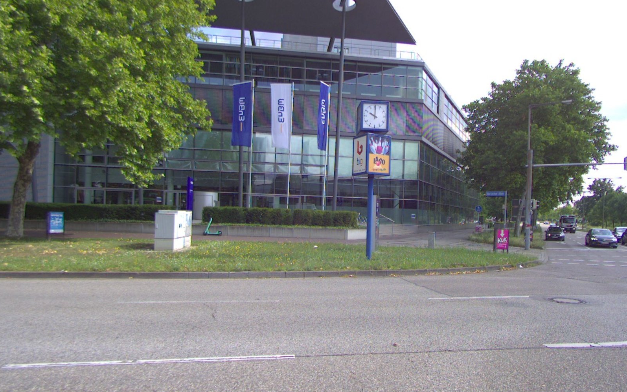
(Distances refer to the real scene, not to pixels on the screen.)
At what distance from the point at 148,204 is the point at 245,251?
24556 mm

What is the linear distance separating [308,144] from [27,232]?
24.0 metres

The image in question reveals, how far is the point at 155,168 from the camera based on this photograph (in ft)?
57.2

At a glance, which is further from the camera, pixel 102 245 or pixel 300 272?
pixel 102 245

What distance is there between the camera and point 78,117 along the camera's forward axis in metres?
12.6

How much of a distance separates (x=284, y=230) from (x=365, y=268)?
14.2 meters

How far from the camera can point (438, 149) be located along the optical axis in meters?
44.7

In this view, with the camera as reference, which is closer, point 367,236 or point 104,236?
point 104,236

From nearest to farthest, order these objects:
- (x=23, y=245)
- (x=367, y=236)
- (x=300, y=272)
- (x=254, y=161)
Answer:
(x=300, y=272), (x=23, y=245), (x=367, y=236), (x=254, y=161)

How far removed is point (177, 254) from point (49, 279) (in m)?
7.00

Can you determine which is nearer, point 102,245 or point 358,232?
point 102,245

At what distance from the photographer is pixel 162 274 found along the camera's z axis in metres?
11.0

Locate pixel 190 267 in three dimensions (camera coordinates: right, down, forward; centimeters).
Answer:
(-381, 215, 1206)

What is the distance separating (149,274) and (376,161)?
8.57 m

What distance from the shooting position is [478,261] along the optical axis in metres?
16.3

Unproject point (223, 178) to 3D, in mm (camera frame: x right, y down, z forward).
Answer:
(-10175, -1858, 44489)

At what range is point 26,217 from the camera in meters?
24.6

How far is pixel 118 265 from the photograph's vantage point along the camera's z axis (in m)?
11.7

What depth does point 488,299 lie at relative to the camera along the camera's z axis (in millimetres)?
8950

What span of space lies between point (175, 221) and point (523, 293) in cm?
2150

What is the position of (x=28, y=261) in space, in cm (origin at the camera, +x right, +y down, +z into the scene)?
(-922, 205, 1286)

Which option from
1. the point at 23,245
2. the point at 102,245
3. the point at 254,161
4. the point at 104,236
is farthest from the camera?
the point at 254,161

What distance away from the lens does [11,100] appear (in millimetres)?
12864
